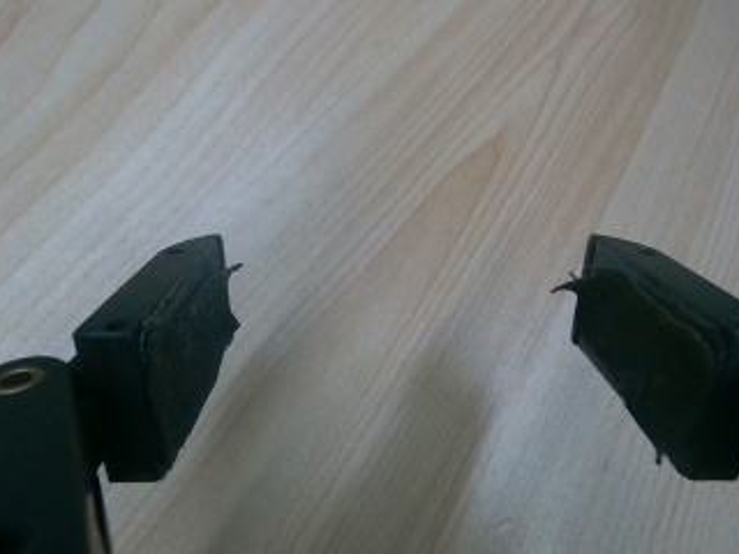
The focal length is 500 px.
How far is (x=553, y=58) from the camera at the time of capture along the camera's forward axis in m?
0.175

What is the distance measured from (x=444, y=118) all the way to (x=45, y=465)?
136 millimetres

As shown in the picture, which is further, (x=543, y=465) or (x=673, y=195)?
(x=673, y=195)

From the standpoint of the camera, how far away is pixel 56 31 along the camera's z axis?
0.473 ft

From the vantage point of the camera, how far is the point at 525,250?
140mm

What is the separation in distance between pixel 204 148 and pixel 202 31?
4.5cm

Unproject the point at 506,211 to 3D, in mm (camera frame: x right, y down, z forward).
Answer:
(39, -19, 143)

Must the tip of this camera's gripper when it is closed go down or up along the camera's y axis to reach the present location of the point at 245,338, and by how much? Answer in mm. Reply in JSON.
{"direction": "down", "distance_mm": 19}

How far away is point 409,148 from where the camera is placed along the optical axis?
14.8cm

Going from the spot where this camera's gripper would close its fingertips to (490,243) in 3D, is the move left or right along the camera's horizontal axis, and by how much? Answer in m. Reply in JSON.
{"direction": "right", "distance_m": 0.028}

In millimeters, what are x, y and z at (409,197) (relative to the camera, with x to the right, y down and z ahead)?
(11, -22, 141)

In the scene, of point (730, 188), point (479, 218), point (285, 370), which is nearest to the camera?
point (285, 370)

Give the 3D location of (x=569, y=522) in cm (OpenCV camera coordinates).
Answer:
(4.6, 5.6, 11.4)

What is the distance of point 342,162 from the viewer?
142mm

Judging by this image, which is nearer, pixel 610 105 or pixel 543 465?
pixel 543 465

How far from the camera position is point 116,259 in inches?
4.71

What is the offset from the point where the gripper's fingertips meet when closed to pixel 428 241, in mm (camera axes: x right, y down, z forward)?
(11, -5, 28)

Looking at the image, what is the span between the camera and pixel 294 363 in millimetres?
117

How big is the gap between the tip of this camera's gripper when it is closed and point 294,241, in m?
0.033

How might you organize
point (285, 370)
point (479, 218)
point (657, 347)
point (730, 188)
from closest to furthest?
1. point (657, 347)
2. point (285, 370)
3. point (479, 218)
4. point (730, 188)

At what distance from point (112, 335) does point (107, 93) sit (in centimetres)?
10.0

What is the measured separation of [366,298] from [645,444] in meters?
0.078

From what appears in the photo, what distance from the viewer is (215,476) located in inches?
4.13

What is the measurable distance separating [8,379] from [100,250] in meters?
0.059

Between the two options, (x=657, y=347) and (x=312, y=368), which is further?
(x=312, y=368)

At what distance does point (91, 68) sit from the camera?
0.141 m

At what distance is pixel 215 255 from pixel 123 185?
0.052 metres
